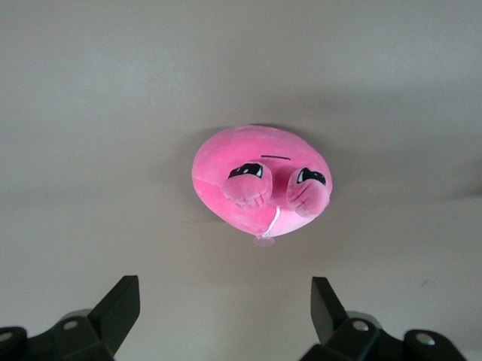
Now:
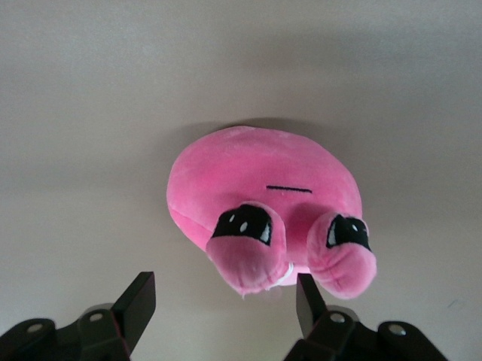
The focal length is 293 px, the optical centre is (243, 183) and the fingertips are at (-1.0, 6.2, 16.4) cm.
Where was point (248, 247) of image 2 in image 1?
[248, 178]
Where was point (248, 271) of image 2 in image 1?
[248, 190]
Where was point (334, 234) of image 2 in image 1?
[302, 176]
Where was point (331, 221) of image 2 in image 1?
[301, 170]
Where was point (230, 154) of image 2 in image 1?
[237, 138]
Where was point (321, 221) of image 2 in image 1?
[295, 172]
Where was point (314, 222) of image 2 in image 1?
[291, 175]
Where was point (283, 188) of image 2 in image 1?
[271, 156]
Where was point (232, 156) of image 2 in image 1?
[238, 139]
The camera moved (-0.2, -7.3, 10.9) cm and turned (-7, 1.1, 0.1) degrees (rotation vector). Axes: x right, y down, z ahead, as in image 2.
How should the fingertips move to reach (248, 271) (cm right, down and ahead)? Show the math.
Match in image 1: (248, 190)
Lens distortion: small
Corrected for the turn = (248, 190) rotated by (7, -1.1, -0.1) degrees = (242, 154)
Parallax in y = 154 - 271 = -117 px
Pixels from centre = 154 - 183 = -29 px
Depth = (focal length · move down - pixels from centre · move ahead) / parallax = (293 · (-7.3) - (-29) · 10.9) / (-117) = (-2138.9 - (-316.1)) / (-117) = -1822.8 / (-117) = 15.6 cm
Right of the camera = (x - centre x) · depth / focal length = (248 - 243) · 15.6 / 293 = 0.3 cm
Down from the camera = (y - centre y) · depth / focal length = (271 - 183) · 15.6 / 293 = 4.7 cm
Offset = (right, down, depth) - fingertips = (0.3, 4.7, 15.6) - (-1.0, 6.2, 16.4) = (1.3, -1.5, -0.8) cm
Between the fingers? maybe
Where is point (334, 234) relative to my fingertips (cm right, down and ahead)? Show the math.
Match in image 1: (302, 176)
Lens distortion: small
Corrected for the turn = (302, 176) rotated by (7, -1.1, -0.1) degrees = (297, 140)
Parallax in y = 140 - 234 = -94 px
Pixels from centre = 140 - 183 = -43 px
Depth = (focal length · move down - pixels from centre · move ahead) / parallax = (293 · (-7.3) - (-43) · 10.9) / (-94) = (-2138.9 - (-468.7)) / (-94) = -1670.2 / (-94) = 17.8 cm
Right of the camera = (x - centre x) · depth / focal length = (334 - 243) · 17.8 / 293 = 5.5 cm
Down from the camera = (y - centre y) · depth / focal length = (234 - 183) · 17.8 / 293 = 3.1 cm
Offset = (right, down, depth) - fingertips = (5.5, 3.1, 17.8) - (-1.0, 6.2, 16.4) = (6.5, -3.1, 1.4) cm
Between the fingers? no
